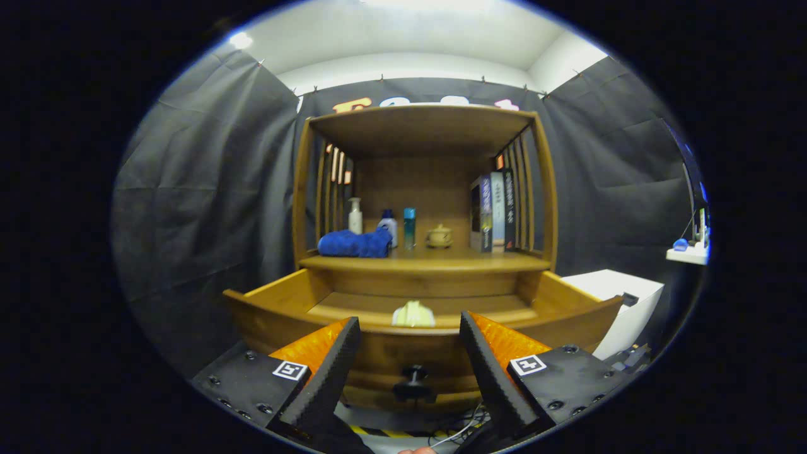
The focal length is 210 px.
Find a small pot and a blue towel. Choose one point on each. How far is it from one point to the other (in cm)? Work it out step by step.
Small pot: pixel (438, 238), depth ≈ 66.7 cm
Blue towel: pixel (343, 243), depth ≈ 46.8 cm
Gap in the image plane ≈ 25.0 cm
Depth gap = 66.7 - 46.8 = 19.9 cm
Total distance = sqrt(gap in the image plane^2 + depth gap^2) = sqrt(25.0^2 + 19.9^2) = 32.0 cm
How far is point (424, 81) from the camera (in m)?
1.105
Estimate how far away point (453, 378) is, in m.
0.163
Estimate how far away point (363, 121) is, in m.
0.432
